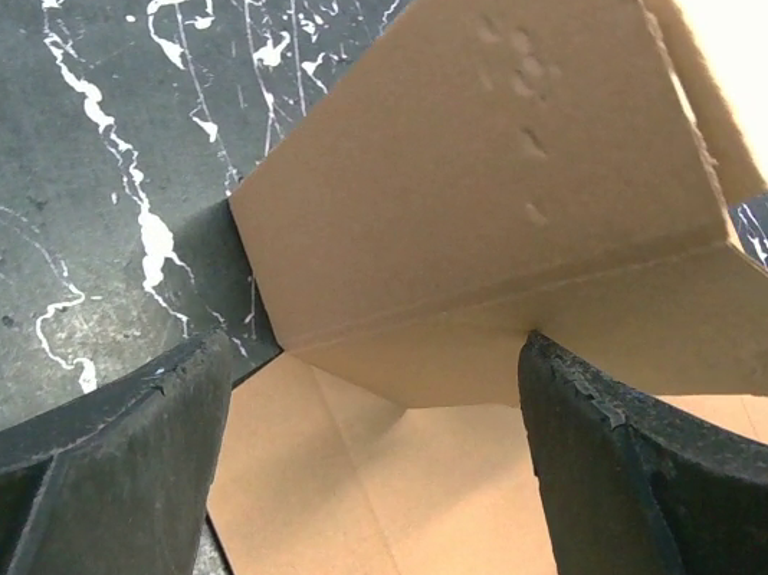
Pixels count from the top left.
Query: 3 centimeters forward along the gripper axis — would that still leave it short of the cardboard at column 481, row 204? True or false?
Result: False.
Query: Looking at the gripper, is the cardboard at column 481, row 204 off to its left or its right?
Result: Right.
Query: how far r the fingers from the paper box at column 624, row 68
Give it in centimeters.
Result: 8.3 centimeters.
